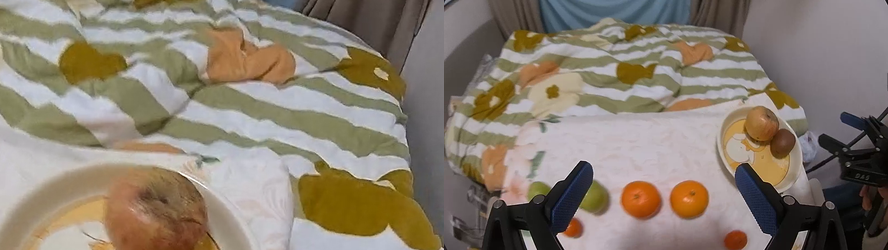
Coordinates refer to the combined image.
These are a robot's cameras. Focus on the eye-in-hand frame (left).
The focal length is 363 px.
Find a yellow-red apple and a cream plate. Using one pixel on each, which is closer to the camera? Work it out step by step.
Yellow-red apple: at (156, 227), depth ≈ 21.9 cm
Cream plate: at (23, 212), depth ≈ 25.3 cm
Compare the depths: 21.9 < 25.3
Closer: yellow-red apple
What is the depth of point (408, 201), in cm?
46.2
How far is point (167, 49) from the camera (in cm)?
72.0
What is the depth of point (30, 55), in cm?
70.7
